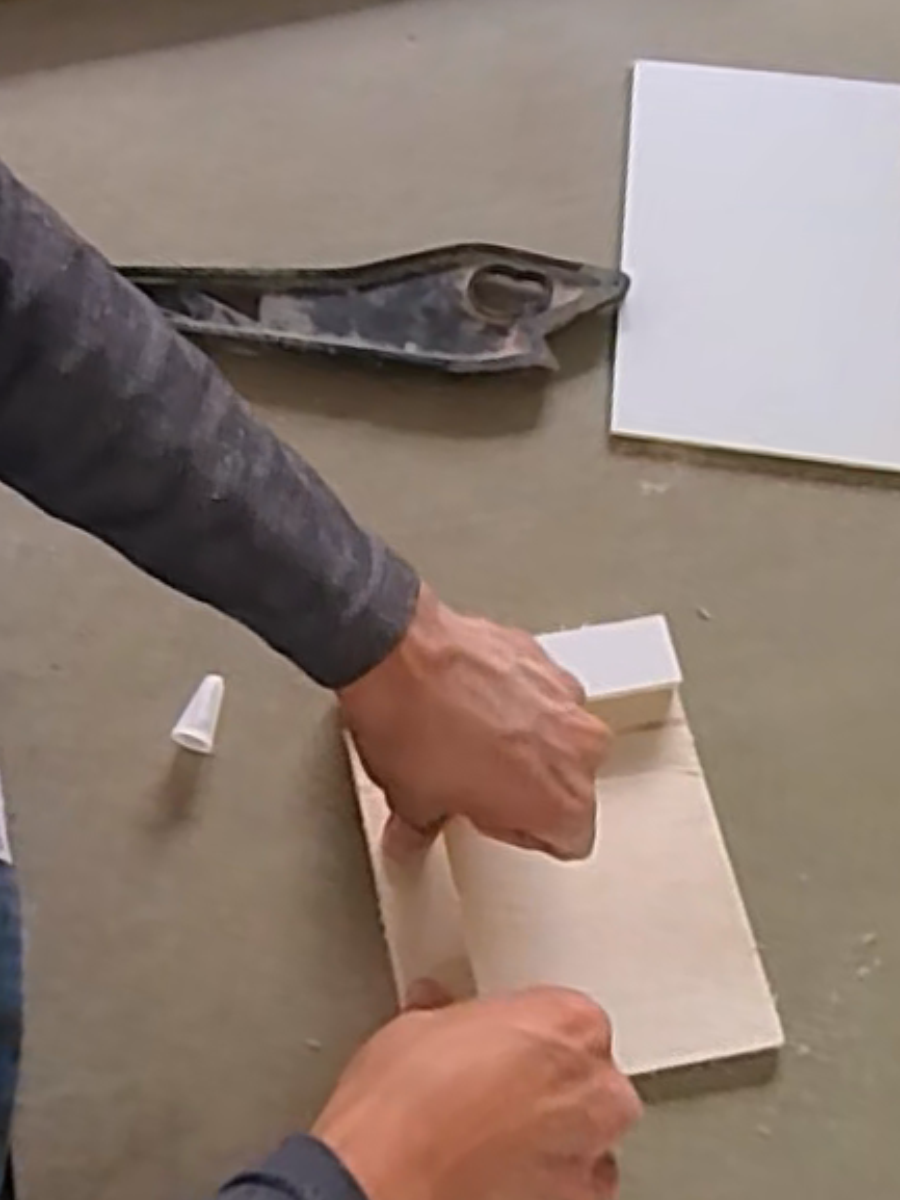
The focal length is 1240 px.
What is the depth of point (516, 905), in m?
0.51
